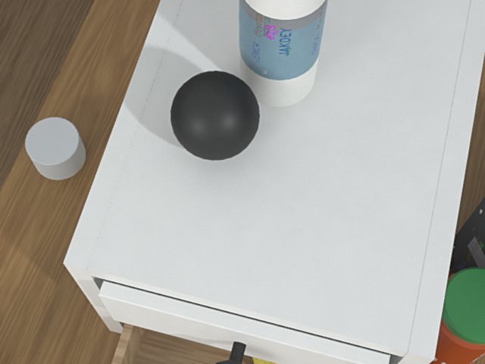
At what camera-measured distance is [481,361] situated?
74.1 centimetres

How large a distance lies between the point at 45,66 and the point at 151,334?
112.2cm

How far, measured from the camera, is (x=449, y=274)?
775 millimetres

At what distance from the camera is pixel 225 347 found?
62.1 centimetres

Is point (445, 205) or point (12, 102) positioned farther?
point (12, 102)

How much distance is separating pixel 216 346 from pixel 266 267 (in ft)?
0.349

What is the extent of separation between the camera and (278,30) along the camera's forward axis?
1.682 feet

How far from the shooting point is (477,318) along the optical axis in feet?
2.055

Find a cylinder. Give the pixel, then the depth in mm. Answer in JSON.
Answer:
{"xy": [55, 148], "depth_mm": 788}

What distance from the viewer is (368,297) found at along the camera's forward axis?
546 mm

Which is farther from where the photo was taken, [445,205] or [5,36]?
[5,36]

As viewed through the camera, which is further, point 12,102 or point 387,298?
point 12,102

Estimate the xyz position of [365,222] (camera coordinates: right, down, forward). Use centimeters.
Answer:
(9.0, 3.0, 56.9)

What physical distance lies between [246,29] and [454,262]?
354 millimetres

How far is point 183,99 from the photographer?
544mm

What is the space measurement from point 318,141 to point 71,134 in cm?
30.6

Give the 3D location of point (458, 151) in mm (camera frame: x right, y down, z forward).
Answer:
(164, -23, 591)

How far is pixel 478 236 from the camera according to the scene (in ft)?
2.245
